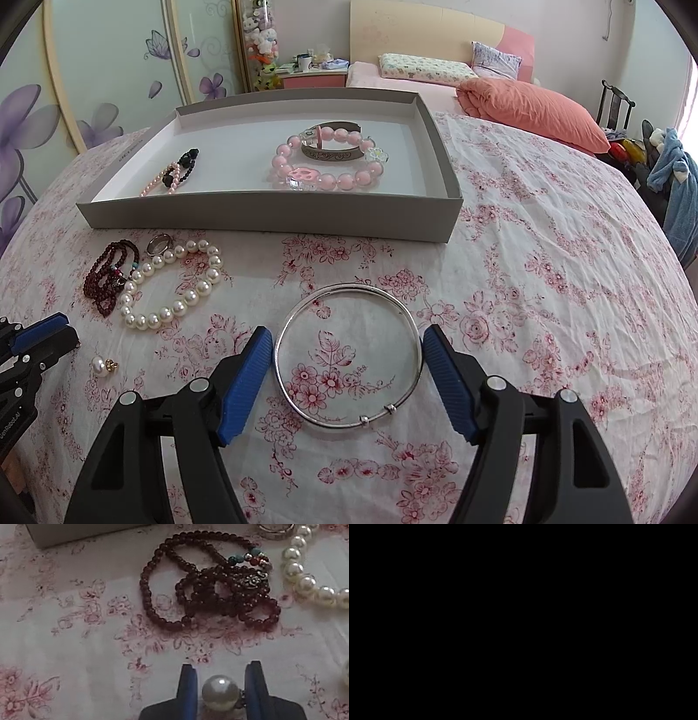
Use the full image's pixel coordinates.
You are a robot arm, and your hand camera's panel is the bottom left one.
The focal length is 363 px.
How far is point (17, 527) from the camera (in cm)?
19.4
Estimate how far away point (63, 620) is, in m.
0.15
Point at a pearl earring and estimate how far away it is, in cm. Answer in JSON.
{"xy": [219, 693], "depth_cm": 12.3}
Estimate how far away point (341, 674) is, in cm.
13.6
